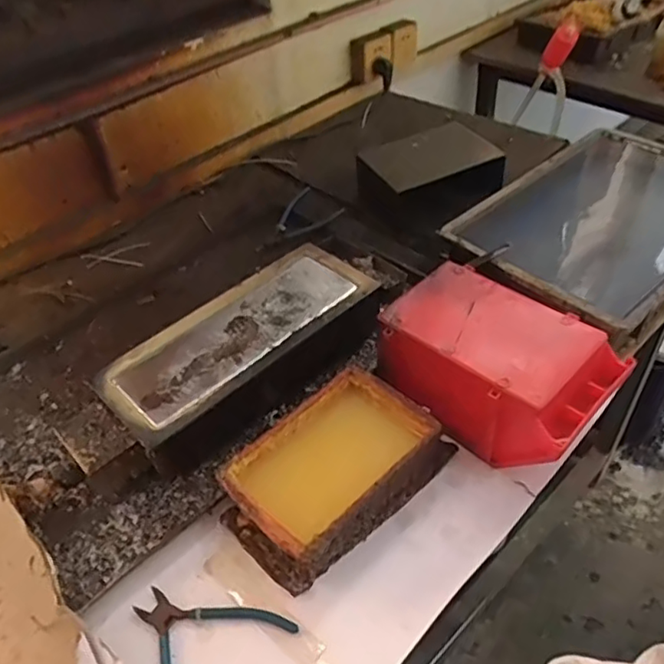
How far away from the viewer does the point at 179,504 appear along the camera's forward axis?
63.9cm

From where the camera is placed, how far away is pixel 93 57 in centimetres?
98.2

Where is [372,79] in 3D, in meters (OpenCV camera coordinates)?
(0.097, -0.607, 1.436)

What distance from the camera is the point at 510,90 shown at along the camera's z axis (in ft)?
5.660

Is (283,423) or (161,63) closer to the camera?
(283,423)

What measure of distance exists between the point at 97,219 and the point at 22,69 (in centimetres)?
26.2

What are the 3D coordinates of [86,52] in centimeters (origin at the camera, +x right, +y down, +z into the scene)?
(-40.0, -45.4, 97.2)

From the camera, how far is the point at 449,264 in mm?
720

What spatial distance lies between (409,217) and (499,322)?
408 mm

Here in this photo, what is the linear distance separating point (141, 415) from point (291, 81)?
923 mm

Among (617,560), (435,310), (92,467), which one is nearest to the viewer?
(92,467)

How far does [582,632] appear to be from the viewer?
1.267 meters

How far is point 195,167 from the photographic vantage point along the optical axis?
1186mm

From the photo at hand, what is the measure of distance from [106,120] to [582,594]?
1.354 m

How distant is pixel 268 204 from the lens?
3.595ft

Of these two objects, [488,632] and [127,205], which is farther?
[488,632]

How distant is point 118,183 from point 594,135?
0.858m

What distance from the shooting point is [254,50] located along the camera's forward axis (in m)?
1.195

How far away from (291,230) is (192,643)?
0.629m

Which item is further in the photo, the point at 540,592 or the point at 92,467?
the point at 540,592

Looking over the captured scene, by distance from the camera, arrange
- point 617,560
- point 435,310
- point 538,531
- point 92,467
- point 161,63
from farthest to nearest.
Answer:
point 617,560
point 538,531
point 161,63
point 435,310
point 92,467

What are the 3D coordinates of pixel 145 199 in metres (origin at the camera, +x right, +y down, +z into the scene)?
(-0.349, -0.247, 1.116)

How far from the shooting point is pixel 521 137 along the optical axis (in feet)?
4.162
